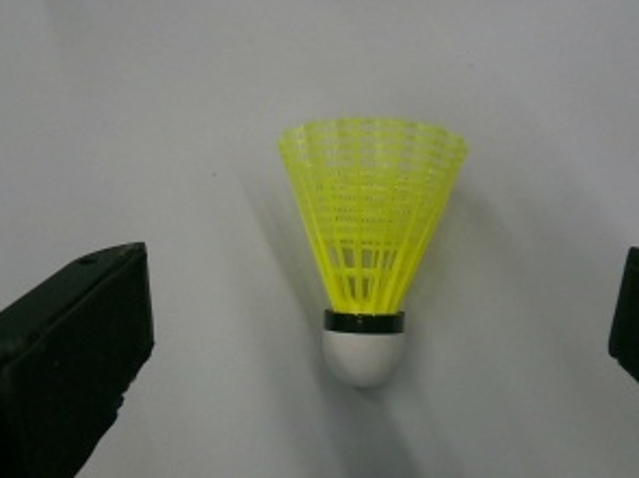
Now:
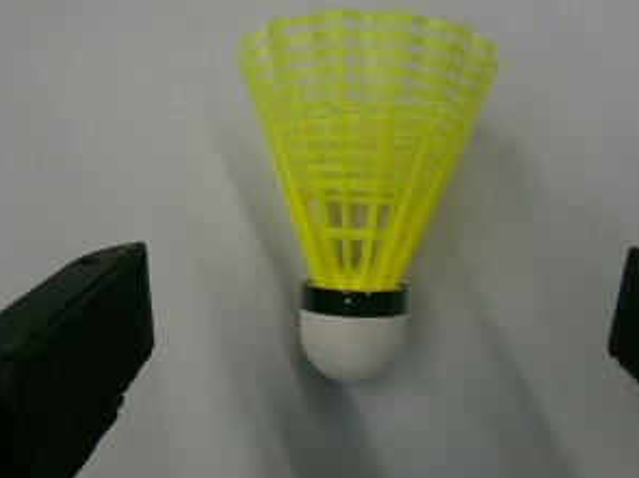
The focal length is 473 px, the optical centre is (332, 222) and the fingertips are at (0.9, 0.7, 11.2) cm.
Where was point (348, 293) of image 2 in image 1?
[360, 316]
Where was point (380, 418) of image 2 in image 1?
[386, 416]
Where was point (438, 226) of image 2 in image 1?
[427, 266]
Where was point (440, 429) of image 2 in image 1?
[434, 424]
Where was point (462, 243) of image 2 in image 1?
[446, 280]
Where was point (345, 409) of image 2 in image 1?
[357, 410]
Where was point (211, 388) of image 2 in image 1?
[249, 396]
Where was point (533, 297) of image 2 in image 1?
[505, 320]
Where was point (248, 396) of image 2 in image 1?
[279, 402]
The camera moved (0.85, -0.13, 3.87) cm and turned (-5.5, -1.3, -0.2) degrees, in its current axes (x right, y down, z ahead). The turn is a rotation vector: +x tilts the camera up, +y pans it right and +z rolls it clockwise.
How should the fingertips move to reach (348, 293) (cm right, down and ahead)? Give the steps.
In image 1: (360, 316)
Lens distortion: small
With the camera's turn undone = (360, 316) rotated by (5.5, 1.3, 0.2) degrees = (370, 270)
Shift in y = 270 - 293 = -23 px
Pixels from centre = 270 - 222 = 48 px
Depth = (focal length * move down - pixels from centre * move ahead) / shift = (473 * (-0.13) - 48 * 3.87) / (-23) = (-61.49 - 185.76) / (-23) = -247.25 / (-23) = 10.8 cm
Right of the camera = (x - centre x) * depth / focal length = (348 - 332) * 10.8 / 473 = 0.4 cm
Down from the camera = (y - centre y) * depth / focal length = (293 - 222) * 10.8 / 473 = 1.6 cm
From the fingertips = (right, down, depth) - fingertips = (0.4, 1.6, 10.8) - (0.9, 0.7, 11.2) = (-0.5, 0.9, -0.4) cm
Would the fingertips close on that exact spot? yes
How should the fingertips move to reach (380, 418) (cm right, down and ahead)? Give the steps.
In image 1: (386, 416)
Lens distortion: small
With the camera's turn undone = (386, 416) rotated by (5.5, 1.3, 0.2) degrees = (394, 365)
Shift in y = 365 - 418 = -53 px
Pixels from centre = 365 - 222 = 143 px
Depth = (focal length * move down - pixels from centre * move ahead) / shift = (473 * (-0.13) - 143 * 3.87) / (-53) = (-61.49 - 553.41) / (-53) = -614.9 / (-53) = 11.6 cm
Right of the camera = (x - centre x) * depth / focal length = (380 - 332) * 11.6 / 473 = 1.2 cm
Down from the camera = (y - centre y) * depth / focal length = (418 - 222) * 11.6 / 473 = 4.8 cm
From the fingertips = (right, down, depth) - fingertips = (1.2, 4.8, 11.6) - (0.9, 0.7, 11.2) = (0.3, 4.1, 0.4) cm
Would the fingertips close on that exact spot? no
